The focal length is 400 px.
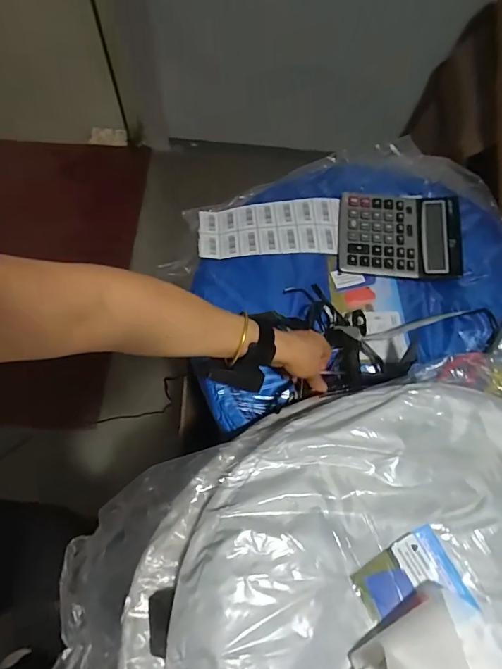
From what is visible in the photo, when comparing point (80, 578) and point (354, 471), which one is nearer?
point (354, 471)

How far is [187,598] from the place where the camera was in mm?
404

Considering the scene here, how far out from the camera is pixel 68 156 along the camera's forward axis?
5.614 ft

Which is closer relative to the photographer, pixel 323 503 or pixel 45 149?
pixel 323 503

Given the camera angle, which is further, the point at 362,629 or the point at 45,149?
the point at 45,149

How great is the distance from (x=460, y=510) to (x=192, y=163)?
5.252 ft

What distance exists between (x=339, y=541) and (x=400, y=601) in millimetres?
86

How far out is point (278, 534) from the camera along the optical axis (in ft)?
1.403

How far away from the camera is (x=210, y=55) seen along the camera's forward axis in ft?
3.340

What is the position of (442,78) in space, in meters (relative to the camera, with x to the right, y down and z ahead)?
(0.621, -0.831, 1.310)

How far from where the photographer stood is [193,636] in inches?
15.33

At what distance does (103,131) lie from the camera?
1.799m

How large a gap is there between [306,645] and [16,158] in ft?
6.373

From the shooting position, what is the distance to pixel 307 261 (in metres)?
0.634

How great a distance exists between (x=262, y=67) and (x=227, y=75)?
0.362ft

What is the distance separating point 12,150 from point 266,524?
1844 millimetres

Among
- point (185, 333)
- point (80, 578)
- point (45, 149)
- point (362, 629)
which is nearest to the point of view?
point (185, 333)

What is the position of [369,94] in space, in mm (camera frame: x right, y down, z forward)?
(395, -798, 1343)

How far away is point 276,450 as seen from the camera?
1.519 ft

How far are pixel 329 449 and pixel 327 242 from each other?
0.340 m

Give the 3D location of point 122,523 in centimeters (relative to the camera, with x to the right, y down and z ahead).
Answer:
(-16.0, 23.6, 50.3)

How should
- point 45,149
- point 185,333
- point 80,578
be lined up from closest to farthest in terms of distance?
point 185,333 → point 80,578 → point 45,149

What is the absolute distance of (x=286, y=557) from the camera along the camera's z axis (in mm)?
418
